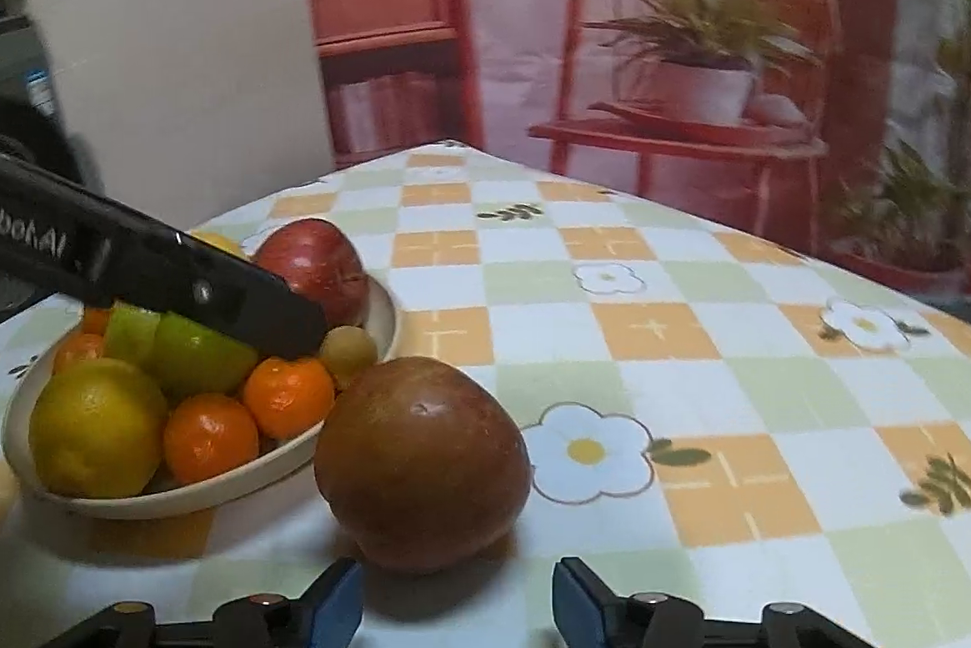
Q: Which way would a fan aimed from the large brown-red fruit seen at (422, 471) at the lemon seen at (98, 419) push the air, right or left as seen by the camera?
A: Left
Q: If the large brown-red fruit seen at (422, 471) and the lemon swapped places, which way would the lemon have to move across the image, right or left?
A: Right
